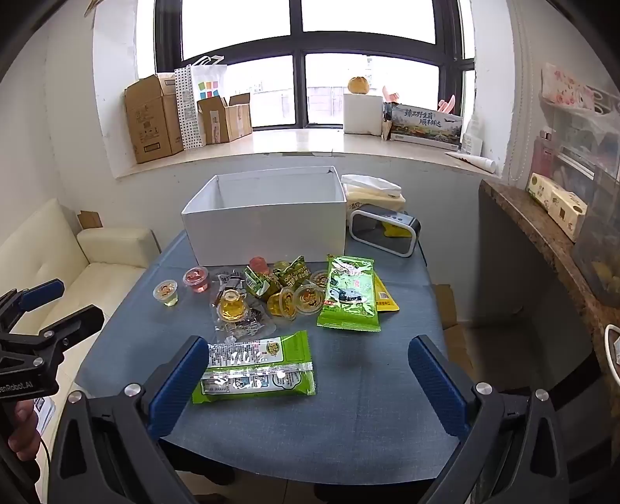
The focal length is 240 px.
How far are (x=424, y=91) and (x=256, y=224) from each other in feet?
3.656

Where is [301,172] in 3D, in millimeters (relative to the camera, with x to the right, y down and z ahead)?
(-19, -186, 539)

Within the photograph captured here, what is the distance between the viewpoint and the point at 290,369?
24.9 cm

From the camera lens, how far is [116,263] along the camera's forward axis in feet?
2.930

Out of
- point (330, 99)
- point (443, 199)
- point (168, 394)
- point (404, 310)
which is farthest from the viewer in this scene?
point (330, 99)

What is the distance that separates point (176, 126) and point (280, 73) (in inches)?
21.92

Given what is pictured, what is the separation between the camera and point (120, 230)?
0.858m

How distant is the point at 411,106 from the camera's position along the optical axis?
2.409ft

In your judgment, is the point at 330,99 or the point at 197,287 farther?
the point at 330,99

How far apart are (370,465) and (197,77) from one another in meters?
1.253

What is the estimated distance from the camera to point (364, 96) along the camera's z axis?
0.801 meters

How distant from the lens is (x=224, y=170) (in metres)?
0.691

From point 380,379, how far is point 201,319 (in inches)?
10.82

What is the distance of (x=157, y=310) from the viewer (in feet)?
1.145

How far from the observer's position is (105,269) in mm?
856

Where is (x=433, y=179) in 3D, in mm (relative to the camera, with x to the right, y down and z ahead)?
(357, -216, 613)

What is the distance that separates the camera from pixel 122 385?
0.228 meters

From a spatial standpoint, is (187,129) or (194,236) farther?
(187,129)

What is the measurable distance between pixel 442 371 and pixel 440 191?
68.8cm

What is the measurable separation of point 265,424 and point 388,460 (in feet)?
0.471

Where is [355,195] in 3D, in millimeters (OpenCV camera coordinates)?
(98, -122, 499)

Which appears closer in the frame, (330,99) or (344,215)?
(344,215)

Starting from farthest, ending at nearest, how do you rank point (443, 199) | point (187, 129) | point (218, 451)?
1. point (187, 129)
2. point (443, 199)
3. point (218, 451)
